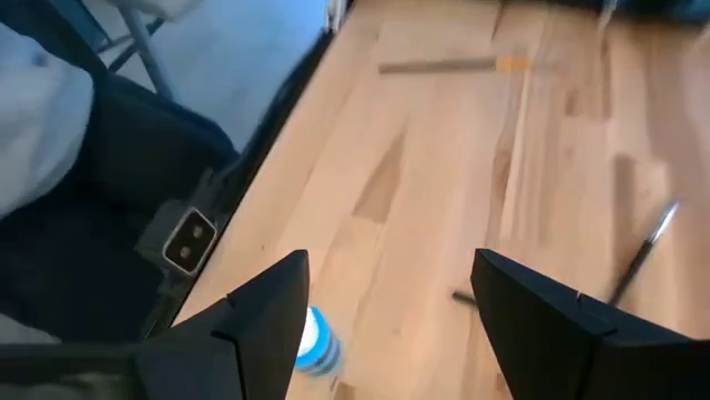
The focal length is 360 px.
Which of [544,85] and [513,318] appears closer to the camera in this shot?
[513,318]

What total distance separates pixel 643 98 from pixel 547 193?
0.167 m

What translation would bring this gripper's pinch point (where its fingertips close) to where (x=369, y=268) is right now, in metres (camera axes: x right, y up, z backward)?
(-0.004, -0.037, -0.183)

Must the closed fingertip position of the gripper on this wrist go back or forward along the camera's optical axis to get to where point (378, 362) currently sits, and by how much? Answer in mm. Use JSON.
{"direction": "forward", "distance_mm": 147}

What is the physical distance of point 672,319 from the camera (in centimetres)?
25.6

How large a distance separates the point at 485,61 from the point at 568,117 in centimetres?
11.2

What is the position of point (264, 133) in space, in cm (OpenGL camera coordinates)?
(-10.2, 6.8, -37.3)

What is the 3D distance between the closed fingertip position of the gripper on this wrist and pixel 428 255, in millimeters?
192

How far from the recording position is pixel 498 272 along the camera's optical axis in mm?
87

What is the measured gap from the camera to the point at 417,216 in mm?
314

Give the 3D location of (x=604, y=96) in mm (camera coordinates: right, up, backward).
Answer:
(251, 107, -369)

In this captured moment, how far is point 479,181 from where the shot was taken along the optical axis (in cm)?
32.7

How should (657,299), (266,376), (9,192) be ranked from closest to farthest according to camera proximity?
(266,376) < (657,299) < (9,192)

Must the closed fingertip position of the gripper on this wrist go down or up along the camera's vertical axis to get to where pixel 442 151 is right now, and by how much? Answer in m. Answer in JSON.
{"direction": "up", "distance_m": 0.065}

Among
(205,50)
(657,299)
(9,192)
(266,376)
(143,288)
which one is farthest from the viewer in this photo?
(205,50)

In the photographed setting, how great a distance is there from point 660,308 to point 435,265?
0.165 metres

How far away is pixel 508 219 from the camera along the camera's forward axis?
12.04 inches

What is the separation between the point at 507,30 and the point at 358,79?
195 millimetres

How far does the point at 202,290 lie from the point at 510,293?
272mm

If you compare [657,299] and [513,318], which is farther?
[657,299]

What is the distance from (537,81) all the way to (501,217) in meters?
0.177

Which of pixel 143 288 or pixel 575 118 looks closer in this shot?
pixel 143 288

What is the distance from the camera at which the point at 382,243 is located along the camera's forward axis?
302mm

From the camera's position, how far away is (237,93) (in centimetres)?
137.9

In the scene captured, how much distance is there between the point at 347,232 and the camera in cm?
31.0

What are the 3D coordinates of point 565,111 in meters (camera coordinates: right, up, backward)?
(0.206, 0.089, -0.363)

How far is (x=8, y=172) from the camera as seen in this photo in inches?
13.48
